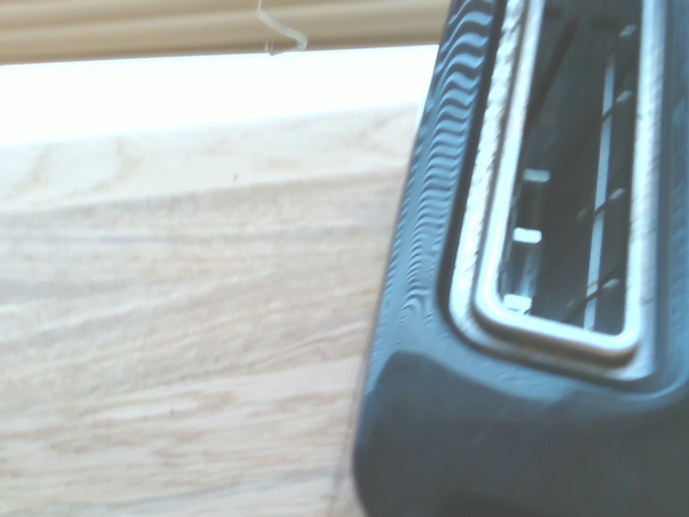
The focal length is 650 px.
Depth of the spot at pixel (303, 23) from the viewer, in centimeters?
approximately 38.0 centimeters
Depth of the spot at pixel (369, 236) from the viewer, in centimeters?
approximately 33.3 centimeters
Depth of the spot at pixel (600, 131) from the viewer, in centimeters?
approximately 19.8 centimeters
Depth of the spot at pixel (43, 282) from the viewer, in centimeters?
approximately 31.1 centimeters
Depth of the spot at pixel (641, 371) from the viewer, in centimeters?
approximately 14.3 centimeters
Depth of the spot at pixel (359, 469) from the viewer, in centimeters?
approximately 13.5 centimeters
